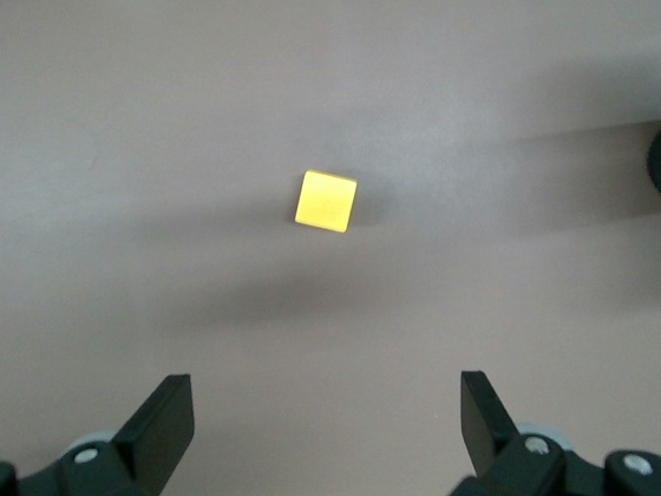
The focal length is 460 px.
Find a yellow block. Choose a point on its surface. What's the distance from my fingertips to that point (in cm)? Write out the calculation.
Where the fingertips would meet: pixel (327, 380), depth ~ 16.4 cm
Yellow block: pixel (326, 200), depth ~ 43.8 cm
Forward = object depth - fingertip depth = 43.8 - 16.4 = 27.4 cm
Right of the fingertips ~ -1.9 cm
Down from the fingertips ~ -7.3 cm
Straight-line distance = sqrt(forward**2 + right**2 + down**2) = sqrt(27.4**2 + (-1.9)**2 + (-7.3)**2) = 28.4 cm
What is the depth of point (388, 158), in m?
0.48
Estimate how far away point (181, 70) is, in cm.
47.8
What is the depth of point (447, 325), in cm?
49.5
